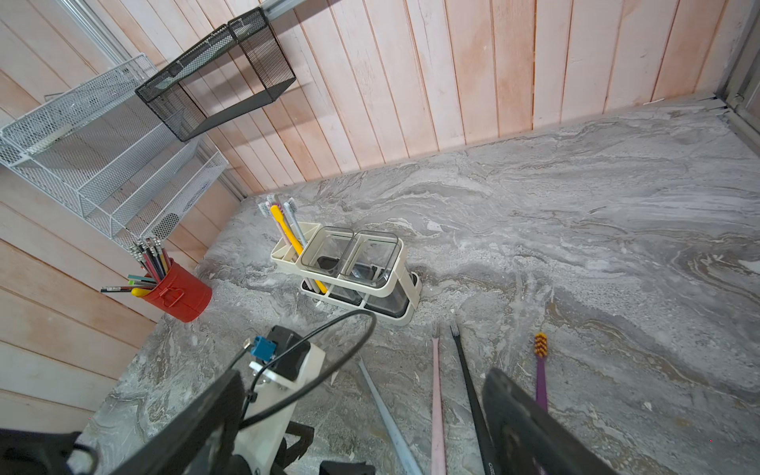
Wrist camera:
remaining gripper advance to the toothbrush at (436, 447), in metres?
around 0.105 m
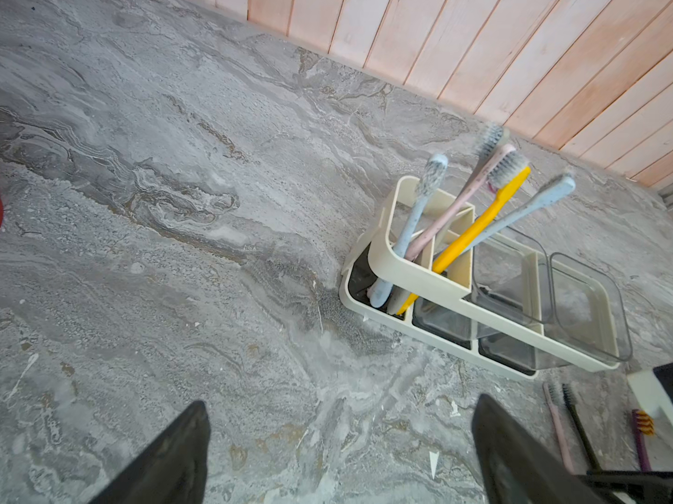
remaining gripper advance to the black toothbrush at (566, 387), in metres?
around 0.175 m
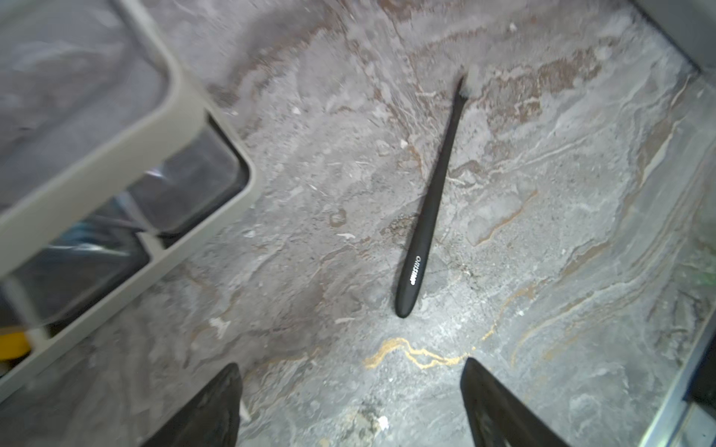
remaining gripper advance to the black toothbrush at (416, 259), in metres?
around 0.090 m
